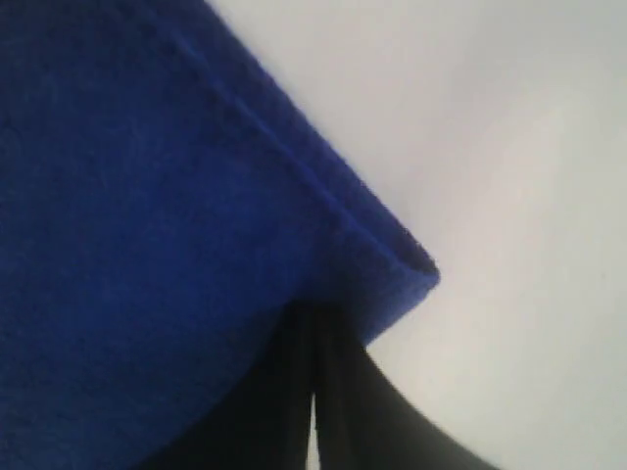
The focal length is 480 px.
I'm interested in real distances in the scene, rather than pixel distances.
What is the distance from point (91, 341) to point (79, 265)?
20 mm

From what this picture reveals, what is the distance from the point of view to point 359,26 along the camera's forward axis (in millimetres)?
93

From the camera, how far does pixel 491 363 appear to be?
5.61 inches

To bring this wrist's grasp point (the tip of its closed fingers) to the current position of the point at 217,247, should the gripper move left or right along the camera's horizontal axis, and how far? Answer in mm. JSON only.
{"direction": "left", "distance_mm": 21}

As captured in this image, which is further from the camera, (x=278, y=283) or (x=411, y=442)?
(x=278, y=283)

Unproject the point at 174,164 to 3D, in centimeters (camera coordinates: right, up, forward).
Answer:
(-2.8, 1.0, 9.8)

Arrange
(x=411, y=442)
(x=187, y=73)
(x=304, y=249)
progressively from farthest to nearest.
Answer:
(x=304, y=249) > (x=187, y=73) > (x=411, y=442)

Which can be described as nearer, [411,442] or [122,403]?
[411,442]

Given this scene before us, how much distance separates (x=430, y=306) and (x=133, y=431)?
8.3cm

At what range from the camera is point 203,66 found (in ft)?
0.297

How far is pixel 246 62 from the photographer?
0.296 ft

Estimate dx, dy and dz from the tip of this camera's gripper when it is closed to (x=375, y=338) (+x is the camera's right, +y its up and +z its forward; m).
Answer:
(0.017, -0.001, 0.007)

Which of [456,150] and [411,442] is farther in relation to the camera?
[456,150]

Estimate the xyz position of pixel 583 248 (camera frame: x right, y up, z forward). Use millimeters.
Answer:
(74, -9, 133)

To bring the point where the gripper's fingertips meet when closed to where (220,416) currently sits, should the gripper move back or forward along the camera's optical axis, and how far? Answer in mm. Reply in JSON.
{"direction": "back", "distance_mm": 50}

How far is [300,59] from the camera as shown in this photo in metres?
0.093

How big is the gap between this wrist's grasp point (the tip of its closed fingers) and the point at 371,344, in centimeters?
1.8

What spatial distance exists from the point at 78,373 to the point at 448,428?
0.107m

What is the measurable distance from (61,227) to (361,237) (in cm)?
6.5

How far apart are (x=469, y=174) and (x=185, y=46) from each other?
6.8 centimetres

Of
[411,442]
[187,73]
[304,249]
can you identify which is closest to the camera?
[411,442]

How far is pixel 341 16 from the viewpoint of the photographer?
9.1 cm

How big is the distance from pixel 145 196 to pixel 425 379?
3.62 inches

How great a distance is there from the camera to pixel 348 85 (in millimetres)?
97

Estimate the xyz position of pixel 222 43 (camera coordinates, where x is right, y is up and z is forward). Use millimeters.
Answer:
(-16, 31, 88)

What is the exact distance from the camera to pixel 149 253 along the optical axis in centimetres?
10.6

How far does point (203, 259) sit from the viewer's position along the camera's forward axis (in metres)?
0.109
